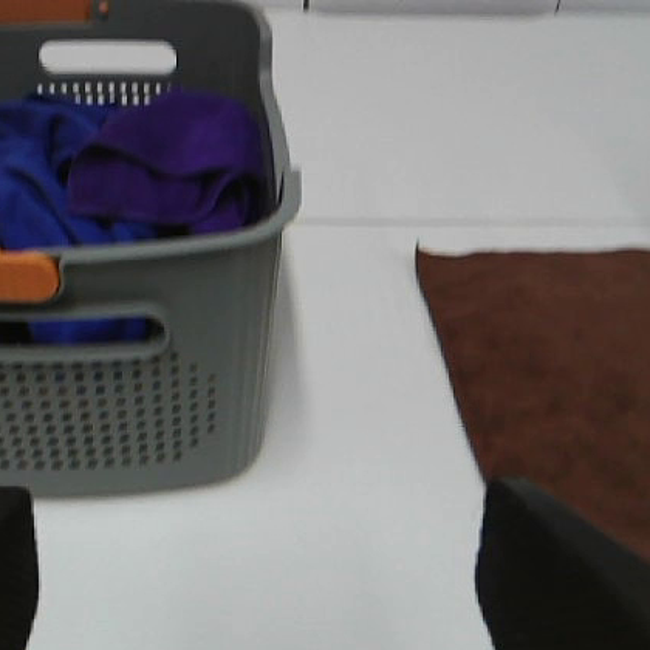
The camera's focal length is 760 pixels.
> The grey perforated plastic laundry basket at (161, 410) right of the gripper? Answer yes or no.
no
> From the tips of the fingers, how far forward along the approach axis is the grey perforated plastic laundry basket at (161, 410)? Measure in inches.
11.6 in
